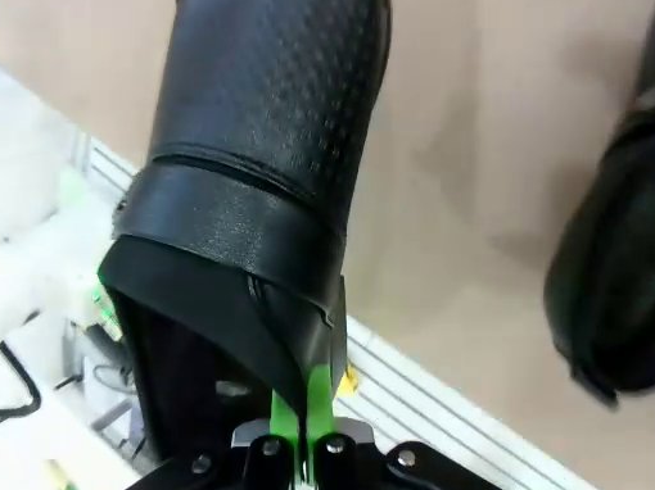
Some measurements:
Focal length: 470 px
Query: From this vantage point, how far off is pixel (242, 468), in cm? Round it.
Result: The camera is separated from pixel (242, 468) by 9 centimeters.
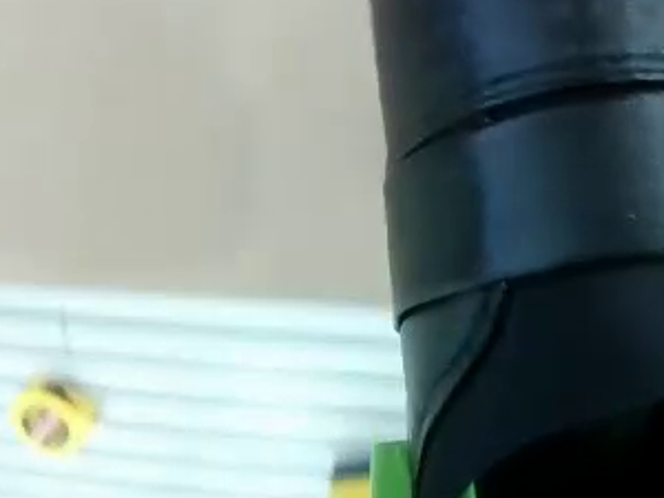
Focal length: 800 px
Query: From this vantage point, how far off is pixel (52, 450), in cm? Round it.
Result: The camera is separated from pixel (52, 450) by 57 centimeters.
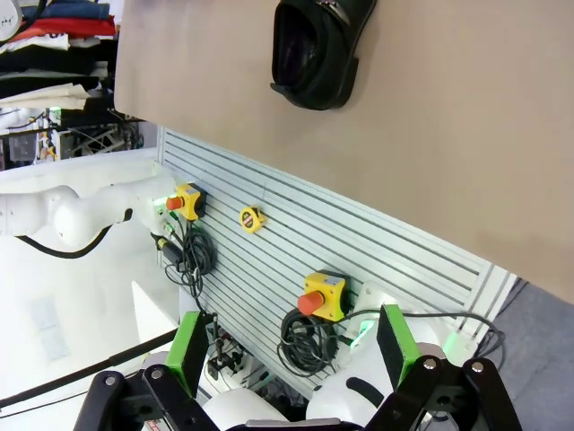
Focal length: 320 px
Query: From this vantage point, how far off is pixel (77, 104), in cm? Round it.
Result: The camera is separated from pixel (77, 104) by 147 centimeters.
